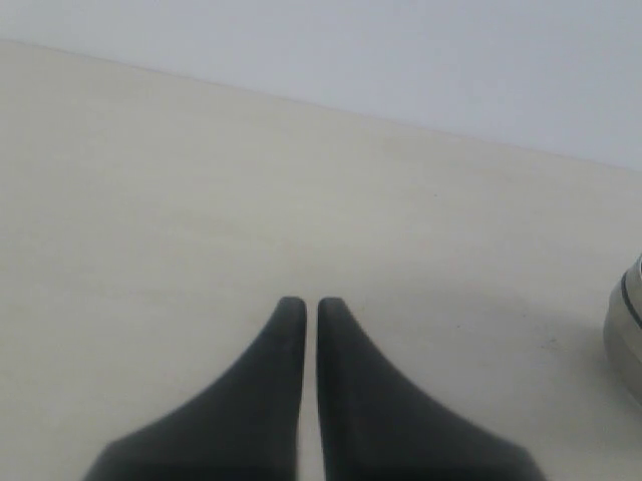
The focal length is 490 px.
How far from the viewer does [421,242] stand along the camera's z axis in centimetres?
47.2

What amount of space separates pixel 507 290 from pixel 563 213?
0.592 ft

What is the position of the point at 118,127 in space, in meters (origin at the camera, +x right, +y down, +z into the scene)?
(-0.216, -0.098, 0.535)

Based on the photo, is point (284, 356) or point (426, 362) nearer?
point (284, 356)

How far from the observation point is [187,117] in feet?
1.916

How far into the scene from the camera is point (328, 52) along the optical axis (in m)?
0.637

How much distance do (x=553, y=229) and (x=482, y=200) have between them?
0.078 meters

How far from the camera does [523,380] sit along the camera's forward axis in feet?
1.181

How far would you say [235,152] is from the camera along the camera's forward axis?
53.9 centimetres

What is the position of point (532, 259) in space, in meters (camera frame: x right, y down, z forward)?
(0.207, 0.040, 0.482)

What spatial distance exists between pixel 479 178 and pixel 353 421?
0.569m

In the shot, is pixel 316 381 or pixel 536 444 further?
pixel 536 444

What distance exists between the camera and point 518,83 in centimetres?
64.3

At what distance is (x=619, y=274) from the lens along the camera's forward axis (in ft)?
1.597

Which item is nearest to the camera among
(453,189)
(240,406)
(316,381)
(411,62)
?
(240,406)

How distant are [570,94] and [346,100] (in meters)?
0.289

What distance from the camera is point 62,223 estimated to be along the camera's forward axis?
39.9 centimetres

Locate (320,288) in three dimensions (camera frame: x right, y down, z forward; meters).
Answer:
(0.001, 0.056, 0.395)

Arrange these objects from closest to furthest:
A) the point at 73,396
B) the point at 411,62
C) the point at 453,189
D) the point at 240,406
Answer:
the point at 240,406 < the point at 73,396 < the point at 453,189 < the point at 411,62

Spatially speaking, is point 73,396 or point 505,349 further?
point 505,349

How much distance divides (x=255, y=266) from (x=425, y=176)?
0.264 metres

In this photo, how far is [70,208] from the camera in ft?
1.366

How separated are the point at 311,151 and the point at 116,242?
254 millimetres
